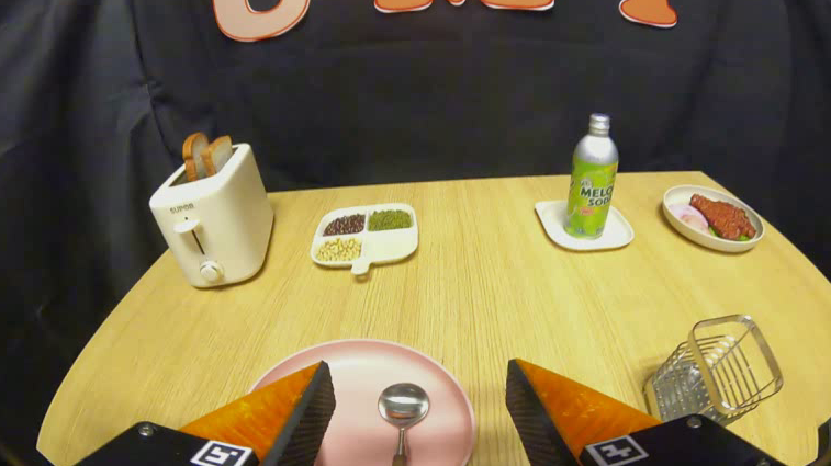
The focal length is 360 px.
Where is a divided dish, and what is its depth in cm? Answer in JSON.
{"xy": [363, 236], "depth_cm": 53.0}
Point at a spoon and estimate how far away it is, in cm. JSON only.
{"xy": [400, 454], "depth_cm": 22.9}
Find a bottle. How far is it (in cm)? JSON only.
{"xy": [593, 177], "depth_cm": 42.4}
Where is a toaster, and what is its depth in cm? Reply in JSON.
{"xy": [213, 229], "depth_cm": 40.8}
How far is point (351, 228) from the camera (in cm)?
55.3
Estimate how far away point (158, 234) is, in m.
0.805
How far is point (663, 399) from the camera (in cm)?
21.8
